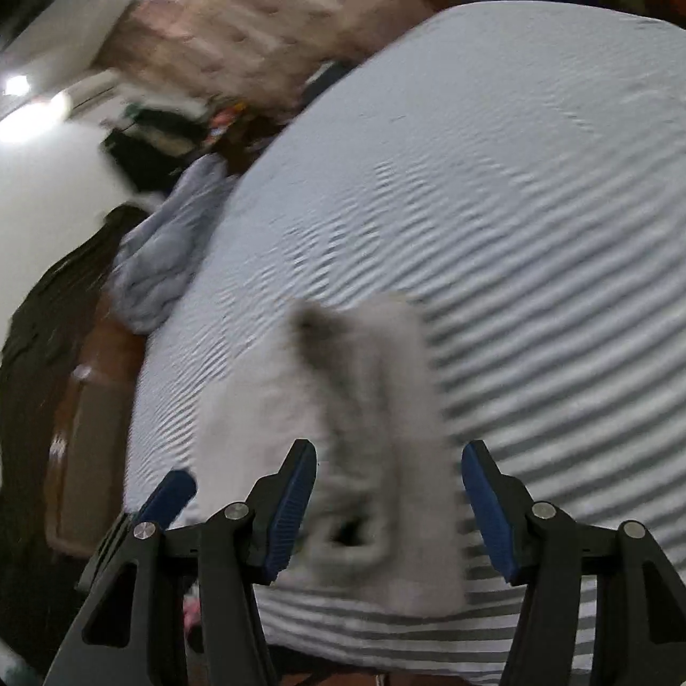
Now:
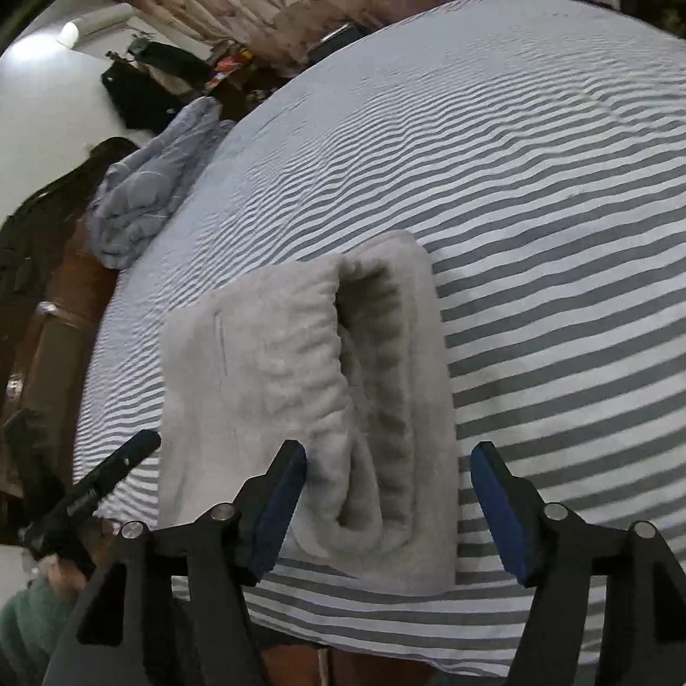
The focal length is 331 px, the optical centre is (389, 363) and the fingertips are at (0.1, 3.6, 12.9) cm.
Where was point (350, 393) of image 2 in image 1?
[349, 430]
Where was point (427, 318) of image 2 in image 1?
[420, 368]
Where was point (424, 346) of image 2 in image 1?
[417, 394]
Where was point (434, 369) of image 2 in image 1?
[428, 415]
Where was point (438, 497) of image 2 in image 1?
[444, 527]
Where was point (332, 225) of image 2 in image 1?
[339, 283]
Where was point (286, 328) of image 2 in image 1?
[298, 379]
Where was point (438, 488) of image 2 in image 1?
[442, 519]
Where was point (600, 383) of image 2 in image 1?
[586, 409]
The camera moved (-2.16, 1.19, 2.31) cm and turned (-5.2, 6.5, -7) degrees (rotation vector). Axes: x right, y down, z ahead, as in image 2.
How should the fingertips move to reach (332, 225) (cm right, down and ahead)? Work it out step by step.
In image 1: (339, 283)
Lens distortion: too large to triangulate
Depth ≈ 30.2 cm
Right of the camera ≈ -5.7 cm
Down from the camera ≈ -13.6 cm
Offset = (right, down, depth) − fingertips = (-5.7, -13.6, 30.2) − (0.1, 3.6, 12.9) = (-5.8, -17.2, 17.3) cm
Between the fingers? no
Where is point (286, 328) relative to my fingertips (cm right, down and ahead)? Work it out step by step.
In image 1: (298, 379)
Lens distortion: small
Without the rotation = (298, 379) rotated by (5.2, -6.5, 7) degrees = (257, 335)
Parallax in x = 257 − 286 = -29 px
Pixels from centre = 257 − 389 = -132 px
Depth = (focal length × move right − pixels from centre × move ahead) / parallax = (331 × (-2.16) − (-132) × 2.31) / (-29) = (-714.96 − (-304.92)) / (-29) = -410.04 / (-29) = 14.1 cm
Right of the camera ≈ -4.6 cm
Down from the camera ≈ -1.5 cm
Offset = (right, down, depth) − fingertips = (-4.6, -1.5, 14.1) − (0.1, 3.6, 12.9) = (-4.7, -5.1, 1.2) cm
Between the fingers? no
